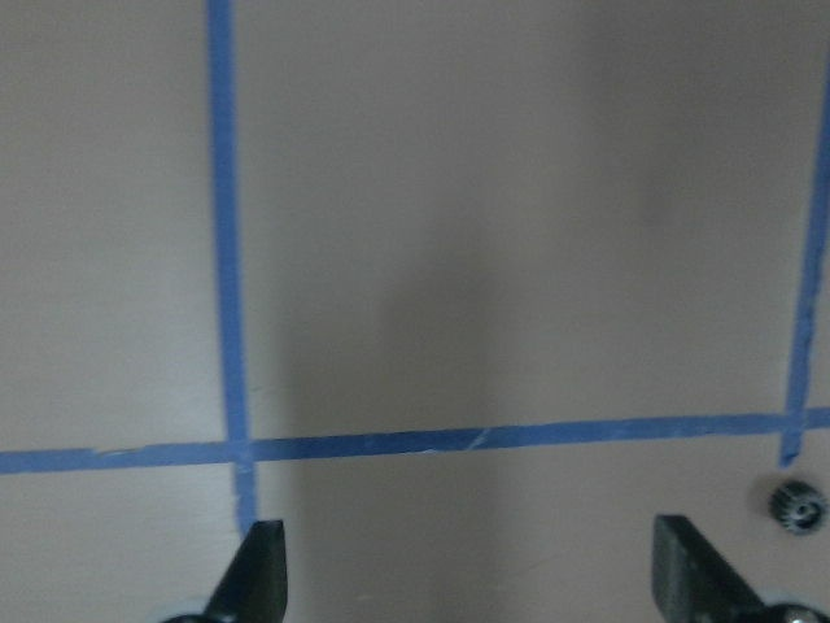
The depth of the small black toothed bearing gear is 26.9 centimetres.
Taken left-right from the claw, the small black toothed bearing gear is located 15.7 centimetres right.
